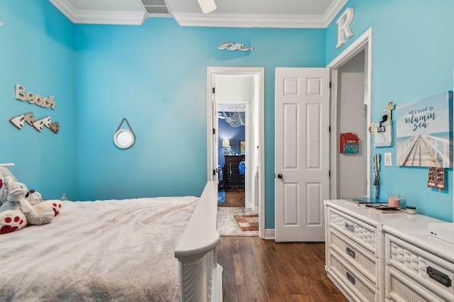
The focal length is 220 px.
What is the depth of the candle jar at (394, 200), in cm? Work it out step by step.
Endpoints: (394, 192), (394, 207)
Actual size ≈ 11.4 cm
Size in pixels = 207 − 192 = 15 px
Depth = focal length × actual size ÷ size in pixels = 220 × 11.4 ÷ 15 = 167.2 cm
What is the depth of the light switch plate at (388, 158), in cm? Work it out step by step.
Endpoints: (387, 152), (388, 166)
Actual size ≈ 11.4 cm
Size in pixels = √((388 − 387)² + (166 − 152)²) = 14 px
Depth = focal length × actual size ÷ size in pixels = 220 × 11.4 ÷ 14 = 179.1 cm
